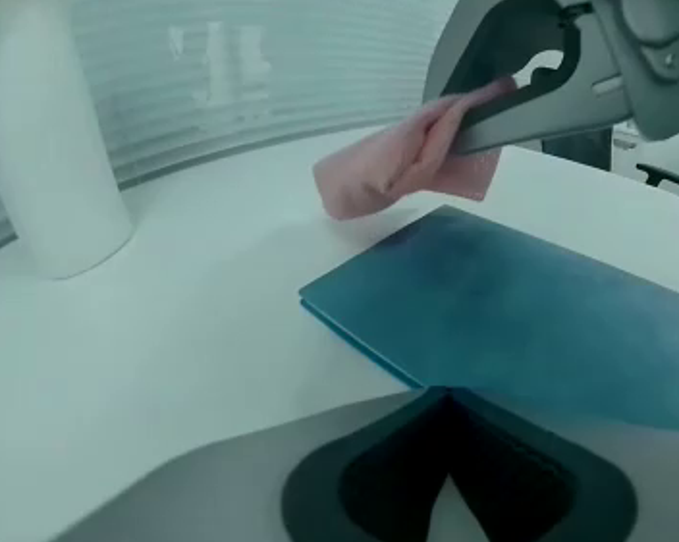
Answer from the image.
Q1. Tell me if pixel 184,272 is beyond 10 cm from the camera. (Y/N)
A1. Y.

